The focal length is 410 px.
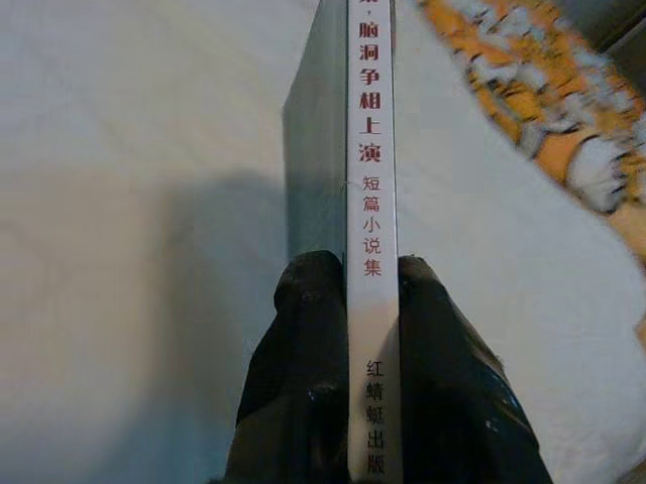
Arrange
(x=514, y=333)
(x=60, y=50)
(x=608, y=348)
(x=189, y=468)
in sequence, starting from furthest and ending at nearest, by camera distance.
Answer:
(x=608, y=348) → (x=514, y=333) → (x=60, y=50) → (x=189, y=468)

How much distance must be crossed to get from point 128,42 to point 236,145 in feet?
0.357

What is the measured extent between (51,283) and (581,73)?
1079 millimetres

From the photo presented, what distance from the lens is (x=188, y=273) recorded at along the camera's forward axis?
229 millimetres

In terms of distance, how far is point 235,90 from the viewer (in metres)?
0.332

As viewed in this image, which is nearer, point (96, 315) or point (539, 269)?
point (96, 315)

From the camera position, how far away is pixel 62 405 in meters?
0.172

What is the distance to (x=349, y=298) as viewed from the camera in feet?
0.241

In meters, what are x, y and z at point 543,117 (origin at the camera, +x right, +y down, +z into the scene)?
(0.314, -0.182, 0.591)

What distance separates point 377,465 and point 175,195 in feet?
0.725

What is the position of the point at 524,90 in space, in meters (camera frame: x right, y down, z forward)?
(0.307, -0.237, 0.633)

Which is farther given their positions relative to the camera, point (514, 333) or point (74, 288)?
point (514, 333)

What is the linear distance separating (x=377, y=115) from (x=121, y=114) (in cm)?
23.5

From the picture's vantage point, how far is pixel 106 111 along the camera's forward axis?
0.848ft

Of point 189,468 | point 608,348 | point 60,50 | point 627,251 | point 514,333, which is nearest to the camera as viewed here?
point 189,468

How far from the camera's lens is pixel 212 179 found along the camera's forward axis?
0.895 feet

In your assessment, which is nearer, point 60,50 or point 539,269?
point 60,50

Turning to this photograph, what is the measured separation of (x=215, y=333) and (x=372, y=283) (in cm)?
16.3

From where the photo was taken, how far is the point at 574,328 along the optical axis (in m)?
0.407

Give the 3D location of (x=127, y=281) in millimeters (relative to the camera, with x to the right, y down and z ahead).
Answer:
(-101, 20, 211)

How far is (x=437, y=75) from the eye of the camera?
551 millimetres

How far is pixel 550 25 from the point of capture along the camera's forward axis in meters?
0.995

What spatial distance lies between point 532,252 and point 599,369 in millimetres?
127
